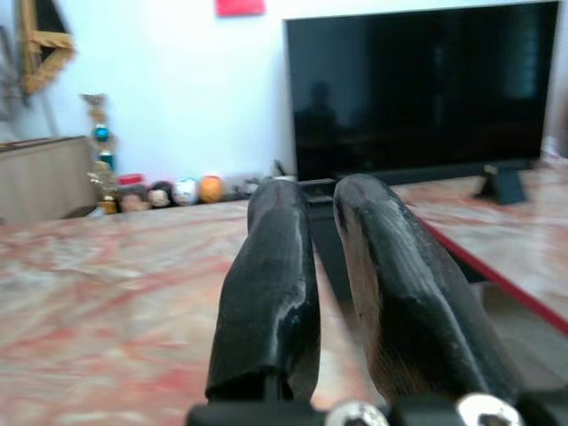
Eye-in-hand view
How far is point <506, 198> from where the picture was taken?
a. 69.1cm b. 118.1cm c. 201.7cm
a. 69.1cm
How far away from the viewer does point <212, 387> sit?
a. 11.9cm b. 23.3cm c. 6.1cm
c. 6.1cm
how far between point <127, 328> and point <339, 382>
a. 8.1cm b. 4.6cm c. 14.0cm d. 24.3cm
d. 24.3cm
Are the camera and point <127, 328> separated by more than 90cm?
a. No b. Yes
a. No
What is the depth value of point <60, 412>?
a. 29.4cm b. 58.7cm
a. 29.4cm
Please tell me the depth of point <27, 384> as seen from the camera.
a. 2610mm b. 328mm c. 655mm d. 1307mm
b. 328mm
